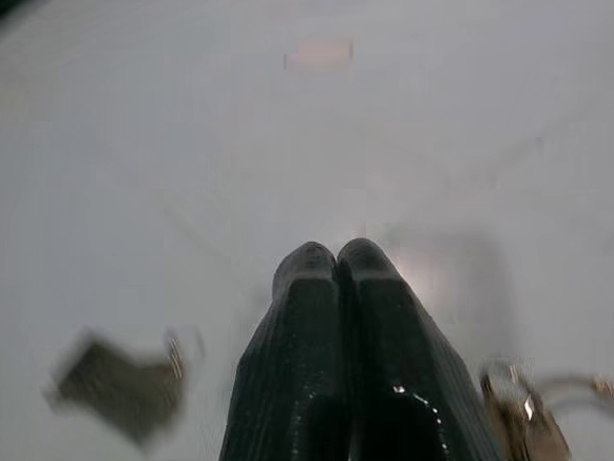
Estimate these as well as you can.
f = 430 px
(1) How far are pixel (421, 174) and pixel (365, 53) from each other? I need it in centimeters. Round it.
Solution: 13cm.
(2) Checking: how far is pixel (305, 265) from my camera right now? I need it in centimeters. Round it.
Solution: 8cm.
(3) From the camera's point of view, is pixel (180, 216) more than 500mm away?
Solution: No.
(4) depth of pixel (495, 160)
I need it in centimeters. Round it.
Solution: 20cm.
